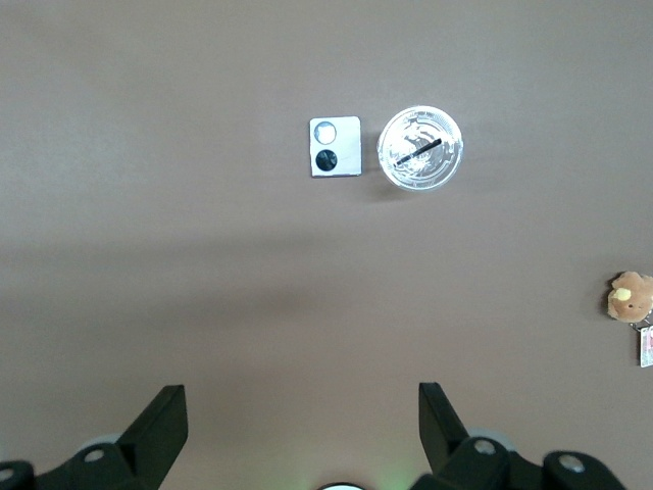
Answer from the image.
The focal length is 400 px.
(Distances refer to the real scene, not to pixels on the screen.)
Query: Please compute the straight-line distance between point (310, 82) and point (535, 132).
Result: 34.0 centimeters
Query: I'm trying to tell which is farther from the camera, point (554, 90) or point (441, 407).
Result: point (554, 90)
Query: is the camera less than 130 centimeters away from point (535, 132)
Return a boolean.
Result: true
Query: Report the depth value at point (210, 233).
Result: 62.3 centimeters
